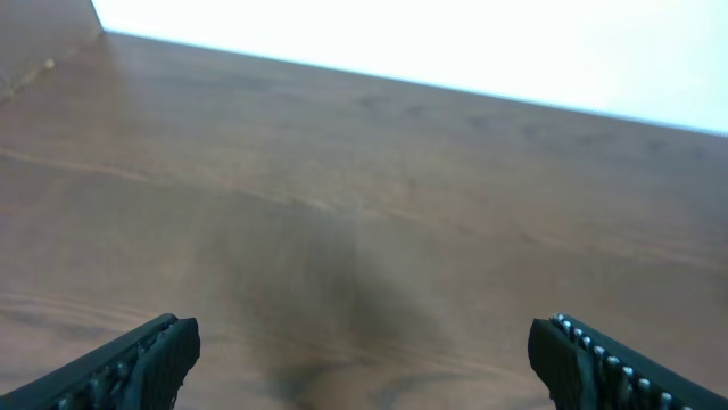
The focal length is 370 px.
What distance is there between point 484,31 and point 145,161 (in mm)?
572

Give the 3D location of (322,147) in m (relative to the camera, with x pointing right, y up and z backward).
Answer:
(-0.066, 0.087, -0.555)

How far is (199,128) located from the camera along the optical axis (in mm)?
551

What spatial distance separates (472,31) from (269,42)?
368 mm

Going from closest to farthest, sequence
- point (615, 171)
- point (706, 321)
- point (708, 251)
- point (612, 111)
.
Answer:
1. point (706, 321)
2. point (708, 251)
3. point (615, 171)
4. point (612, 111)

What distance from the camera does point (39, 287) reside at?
0.369 m

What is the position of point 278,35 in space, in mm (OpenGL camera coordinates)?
(-162, 310, -673)

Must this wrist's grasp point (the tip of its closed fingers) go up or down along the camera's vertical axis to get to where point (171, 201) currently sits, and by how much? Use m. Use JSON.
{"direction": "up", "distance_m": 0.039}

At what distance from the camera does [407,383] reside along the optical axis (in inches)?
13.93

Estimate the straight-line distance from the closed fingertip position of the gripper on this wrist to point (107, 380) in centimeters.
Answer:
5.4

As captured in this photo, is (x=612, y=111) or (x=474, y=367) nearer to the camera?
(x=474, y=367)

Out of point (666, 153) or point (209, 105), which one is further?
point (666, 153)

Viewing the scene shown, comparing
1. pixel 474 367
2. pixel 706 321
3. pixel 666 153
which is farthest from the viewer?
pixel 666 153

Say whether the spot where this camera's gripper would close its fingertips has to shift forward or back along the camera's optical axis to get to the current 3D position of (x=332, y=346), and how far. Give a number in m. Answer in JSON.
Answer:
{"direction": "forward", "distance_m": 0.272}

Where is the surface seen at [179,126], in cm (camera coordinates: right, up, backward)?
(-27.9, 11.7, -54.7)

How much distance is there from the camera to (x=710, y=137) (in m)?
0.710

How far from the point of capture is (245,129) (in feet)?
1.841

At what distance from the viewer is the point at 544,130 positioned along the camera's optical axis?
2.152 ft

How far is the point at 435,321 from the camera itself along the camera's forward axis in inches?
15.66

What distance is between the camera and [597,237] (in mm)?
505

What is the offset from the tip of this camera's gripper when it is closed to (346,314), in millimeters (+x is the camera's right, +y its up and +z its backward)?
(-21, -82, -296)

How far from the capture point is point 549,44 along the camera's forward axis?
2.090 feet

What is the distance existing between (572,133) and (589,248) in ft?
0.858

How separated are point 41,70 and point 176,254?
1.492ft

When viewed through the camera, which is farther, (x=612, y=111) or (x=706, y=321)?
(x=612, y=111)

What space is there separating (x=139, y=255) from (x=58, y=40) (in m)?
0.470

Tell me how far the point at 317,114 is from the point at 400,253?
286 millimetres
